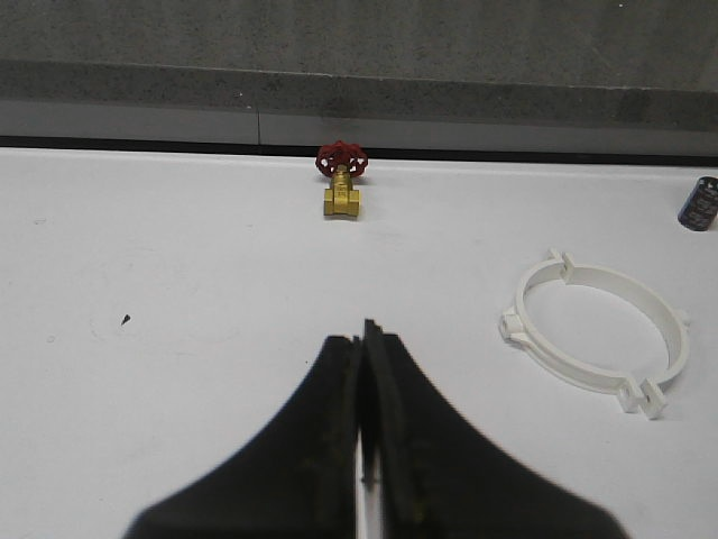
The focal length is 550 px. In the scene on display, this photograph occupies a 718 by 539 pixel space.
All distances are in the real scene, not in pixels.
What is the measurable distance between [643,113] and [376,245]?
32.1 cm

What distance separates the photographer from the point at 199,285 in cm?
45.1

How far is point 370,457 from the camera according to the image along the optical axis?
0.108m

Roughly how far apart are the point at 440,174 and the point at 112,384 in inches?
14.70

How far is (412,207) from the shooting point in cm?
54.7

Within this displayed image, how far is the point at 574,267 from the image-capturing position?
481mm

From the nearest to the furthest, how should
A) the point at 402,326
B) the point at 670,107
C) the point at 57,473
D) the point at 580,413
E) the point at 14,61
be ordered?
the point at 57,473, the point at 580,413, the point at 402,326, the point at 14,61, the point at 670,107

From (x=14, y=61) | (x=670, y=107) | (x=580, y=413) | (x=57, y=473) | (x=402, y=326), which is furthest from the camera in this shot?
(x=670, y=107)

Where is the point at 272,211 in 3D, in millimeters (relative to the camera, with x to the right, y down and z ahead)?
(-84, -32, 527)

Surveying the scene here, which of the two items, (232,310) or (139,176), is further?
(139,176)

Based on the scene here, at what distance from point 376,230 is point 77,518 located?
31.6 cm

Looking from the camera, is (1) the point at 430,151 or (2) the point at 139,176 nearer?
(2) the point at 139,176

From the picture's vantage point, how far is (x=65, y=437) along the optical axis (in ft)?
1.142

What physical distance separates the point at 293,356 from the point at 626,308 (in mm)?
281

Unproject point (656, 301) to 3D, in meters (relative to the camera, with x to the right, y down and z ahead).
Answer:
(0.245, 0.047, 0.458)

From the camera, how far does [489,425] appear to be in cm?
37.5

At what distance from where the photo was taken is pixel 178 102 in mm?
554

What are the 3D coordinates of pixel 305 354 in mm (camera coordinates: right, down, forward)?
(-40, 81, 408)

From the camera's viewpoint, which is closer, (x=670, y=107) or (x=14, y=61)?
(x=14, y=61)

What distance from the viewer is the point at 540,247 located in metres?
0.514

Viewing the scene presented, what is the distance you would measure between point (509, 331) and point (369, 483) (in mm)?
330

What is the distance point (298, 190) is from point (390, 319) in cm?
18.5

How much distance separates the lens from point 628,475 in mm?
354
